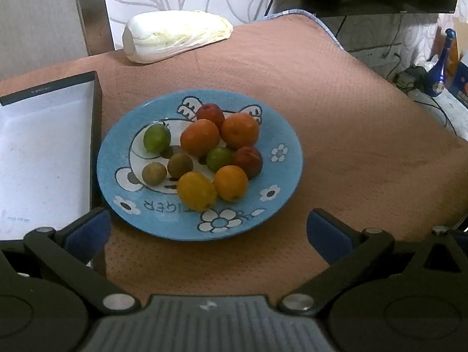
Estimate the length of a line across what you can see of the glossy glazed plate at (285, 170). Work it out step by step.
Real size ≈ 19.8 cm
Edges: (96, 165), (302, 165)
Size in the image = 302 - 96 = 206 px
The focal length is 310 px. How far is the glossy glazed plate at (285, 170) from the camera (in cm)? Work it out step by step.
Depth = focal length * real size / size in the image = 310 * 19.8 / 206 = 29.8 cm
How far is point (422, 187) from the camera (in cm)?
27.1
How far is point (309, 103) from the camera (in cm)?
39.9
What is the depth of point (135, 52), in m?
0.469
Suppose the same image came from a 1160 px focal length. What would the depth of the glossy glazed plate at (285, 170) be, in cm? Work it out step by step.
Depth = focal length * real size / size in the image = 1160 * 19.8 / 206 = 111.5 cm
